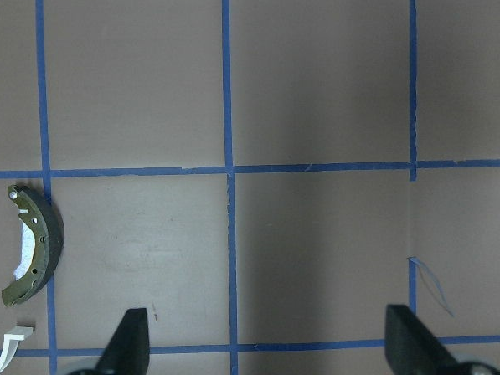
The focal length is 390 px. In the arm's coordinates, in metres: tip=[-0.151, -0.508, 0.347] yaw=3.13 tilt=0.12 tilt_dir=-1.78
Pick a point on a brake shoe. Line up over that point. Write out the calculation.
Brake shoe: at (34, 245)
Going straight down, the gripper lands at: (239, 221)
Gap right in the picture ≈ -0.264 m
Gap up in the picture ≈ -0.025 m
Picture right, in the arm's axes = (cos(yaw), sin(yaw)) = (cos(3.13), sin(3.13)) = (-1.000, 0.012)
Picture up, in the arm's axes = (-sin(yaw), cos(yaw)) = (-0.012, -1.000)
Move = gap right × picture right + gap up × picture up = -0.264 × (-1.000, 0.012) + (-0.025) × (-0.012, -1.000) = (0.264, 0.022) m
New position = tip + move = (-0.151, -0.508) + (0.264, 0.022) = (0.113, -0.486) m
Distance to move = √(0.264² + 0.022²) = 0.265 m
Lined up to begin with (within 0.02 m)? 0.265 ≥ 0.02, so no
